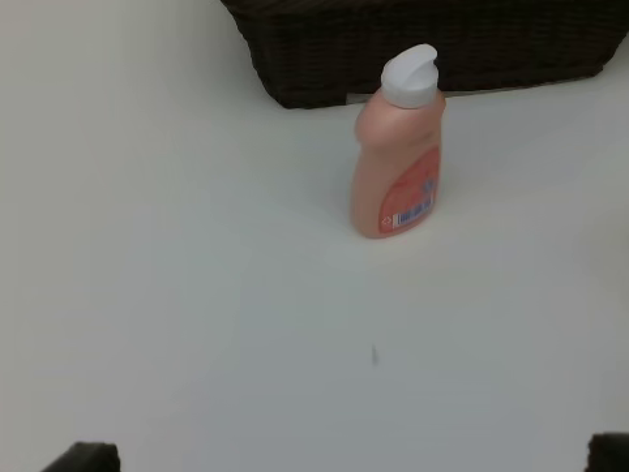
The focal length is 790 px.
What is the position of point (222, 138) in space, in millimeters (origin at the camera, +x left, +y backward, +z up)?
(63, -552, 67)

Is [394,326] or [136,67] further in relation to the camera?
[136,67]

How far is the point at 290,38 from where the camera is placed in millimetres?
493

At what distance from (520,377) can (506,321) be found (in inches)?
1.45

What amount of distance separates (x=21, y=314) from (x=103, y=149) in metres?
0.140

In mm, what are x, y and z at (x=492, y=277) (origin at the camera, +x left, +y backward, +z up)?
(-106, -470, -25)

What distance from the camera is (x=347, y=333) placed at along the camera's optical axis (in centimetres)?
44.4

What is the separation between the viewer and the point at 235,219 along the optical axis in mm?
502

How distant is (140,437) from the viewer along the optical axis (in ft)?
1.324

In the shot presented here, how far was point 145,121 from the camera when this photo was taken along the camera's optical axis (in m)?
0.564

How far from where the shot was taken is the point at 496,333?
44.3cm

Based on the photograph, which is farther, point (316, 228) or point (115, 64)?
point (115, 64)

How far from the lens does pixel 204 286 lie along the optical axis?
0.467 metres

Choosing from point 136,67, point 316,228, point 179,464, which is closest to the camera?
point 179,464

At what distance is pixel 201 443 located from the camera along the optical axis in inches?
15.77

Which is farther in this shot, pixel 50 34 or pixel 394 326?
pixel 50 34

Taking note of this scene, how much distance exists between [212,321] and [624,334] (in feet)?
0.763

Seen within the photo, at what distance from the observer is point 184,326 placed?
17.63 inches

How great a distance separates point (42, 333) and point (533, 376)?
272 mm

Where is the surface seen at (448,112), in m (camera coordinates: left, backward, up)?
(-0.096, -0.569, 0.088)

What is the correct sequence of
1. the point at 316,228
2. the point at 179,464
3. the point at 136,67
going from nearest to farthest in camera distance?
the point at 179,464 → the point at 316,228 → the point at 136,67

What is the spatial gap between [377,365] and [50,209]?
233 millimetres

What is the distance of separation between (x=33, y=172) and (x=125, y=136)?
6.6cm
